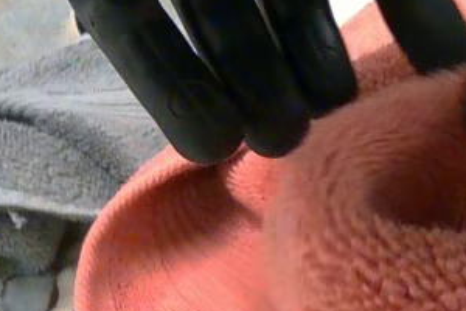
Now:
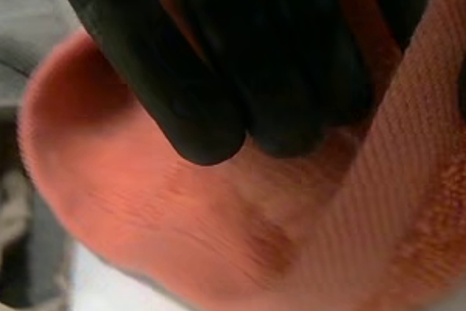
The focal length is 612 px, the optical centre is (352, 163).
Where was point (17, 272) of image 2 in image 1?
out of view
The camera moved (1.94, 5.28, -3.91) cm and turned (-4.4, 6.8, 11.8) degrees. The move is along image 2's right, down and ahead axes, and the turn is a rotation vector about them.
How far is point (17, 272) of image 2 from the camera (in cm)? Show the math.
In image 1: out of view, so can't triangulate
Depth by eye ≈ 24.6 cm
